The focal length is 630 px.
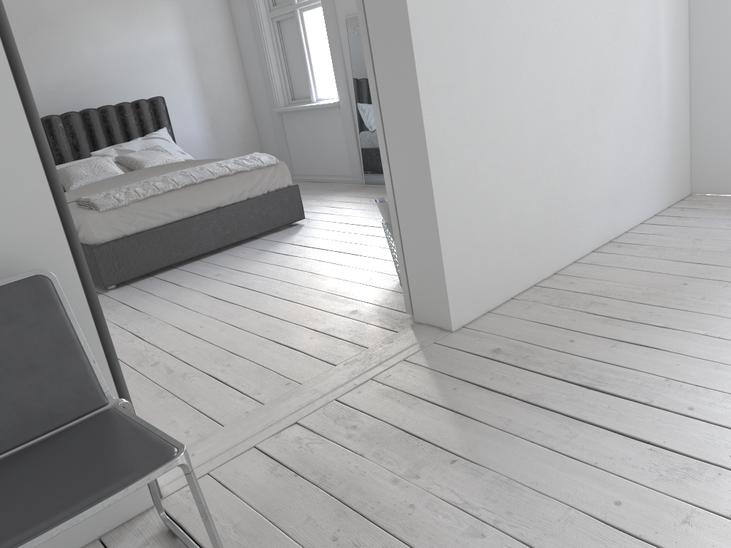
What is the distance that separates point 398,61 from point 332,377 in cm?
123

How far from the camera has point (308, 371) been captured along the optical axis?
2541mm

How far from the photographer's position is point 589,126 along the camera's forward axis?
3139 millimetres

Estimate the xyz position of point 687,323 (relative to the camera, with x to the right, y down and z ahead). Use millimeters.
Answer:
(1205, 194, 2372)

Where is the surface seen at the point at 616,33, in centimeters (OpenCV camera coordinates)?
(127, -120, 319)

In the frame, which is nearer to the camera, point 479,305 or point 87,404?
point 87,404

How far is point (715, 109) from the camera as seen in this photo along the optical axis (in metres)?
3.74

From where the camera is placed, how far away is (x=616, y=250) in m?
3.25

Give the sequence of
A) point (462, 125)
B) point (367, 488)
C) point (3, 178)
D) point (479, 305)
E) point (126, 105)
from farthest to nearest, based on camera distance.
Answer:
point (126, 105) → point (479, 305) → point (462, 125) → point (367, 488) → point (3, 178)

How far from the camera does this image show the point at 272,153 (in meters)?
7.48

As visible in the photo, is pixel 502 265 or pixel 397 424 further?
pixel 502 265

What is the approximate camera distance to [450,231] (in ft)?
8.43

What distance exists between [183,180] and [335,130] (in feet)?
7.81

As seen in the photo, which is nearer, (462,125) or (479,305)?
(462,125)

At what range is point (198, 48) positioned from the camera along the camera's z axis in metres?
6.95

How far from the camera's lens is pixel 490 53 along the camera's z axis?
8.49 feet

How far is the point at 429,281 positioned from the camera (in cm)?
267

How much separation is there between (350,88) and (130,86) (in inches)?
91.9

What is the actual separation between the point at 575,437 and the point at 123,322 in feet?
8.46

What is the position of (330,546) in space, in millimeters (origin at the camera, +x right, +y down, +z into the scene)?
(-87, 686, 1582)

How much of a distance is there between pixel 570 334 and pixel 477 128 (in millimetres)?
905

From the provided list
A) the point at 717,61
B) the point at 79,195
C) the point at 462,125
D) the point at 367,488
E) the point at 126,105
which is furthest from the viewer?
the point at 126,105

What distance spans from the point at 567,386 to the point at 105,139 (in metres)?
5.22
